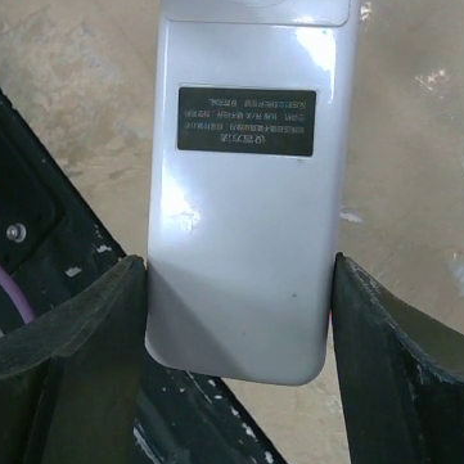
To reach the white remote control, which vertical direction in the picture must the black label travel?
Up

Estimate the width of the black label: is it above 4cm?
No

